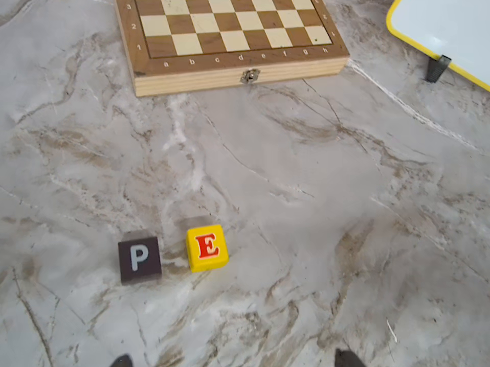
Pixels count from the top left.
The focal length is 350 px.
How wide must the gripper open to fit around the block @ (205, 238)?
3.0 cm
